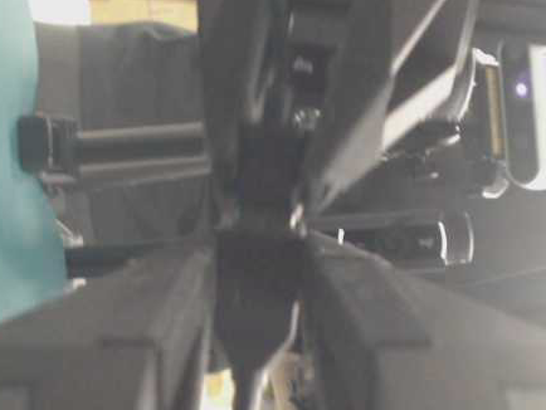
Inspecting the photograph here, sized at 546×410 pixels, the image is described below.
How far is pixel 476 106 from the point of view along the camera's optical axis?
0.472 metres

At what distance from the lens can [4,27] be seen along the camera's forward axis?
451mm

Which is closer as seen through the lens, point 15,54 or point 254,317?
point 254,317

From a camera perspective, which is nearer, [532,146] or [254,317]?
[254,317]

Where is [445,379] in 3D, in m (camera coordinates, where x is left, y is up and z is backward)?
(-0.017, -0.017, -0.078)

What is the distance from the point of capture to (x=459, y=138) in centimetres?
48.8

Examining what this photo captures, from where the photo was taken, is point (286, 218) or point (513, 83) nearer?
point (286, 218)

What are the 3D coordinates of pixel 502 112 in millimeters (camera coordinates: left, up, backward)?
(-132, 53, -465)

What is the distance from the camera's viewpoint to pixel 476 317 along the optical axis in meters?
0.092

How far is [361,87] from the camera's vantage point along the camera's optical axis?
15.6 cm

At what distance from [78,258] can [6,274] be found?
2.56 inches

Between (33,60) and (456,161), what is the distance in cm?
27.0

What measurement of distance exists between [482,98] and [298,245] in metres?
0.339

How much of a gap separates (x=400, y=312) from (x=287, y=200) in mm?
54

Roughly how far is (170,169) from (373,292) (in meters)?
0.438

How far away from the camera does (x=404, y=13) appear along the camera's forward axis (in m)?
0.158

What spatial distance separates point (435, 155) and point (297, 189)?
37.2 cm

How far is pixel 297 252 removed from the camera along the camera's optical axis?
0.521 feet

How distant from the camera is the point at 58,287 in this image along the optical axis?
1.616ft

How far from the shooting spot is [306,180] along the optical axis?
150 millimetres

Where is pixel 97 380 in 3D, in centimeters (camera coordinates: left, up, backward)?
(1.7, -1.7, -7.6)
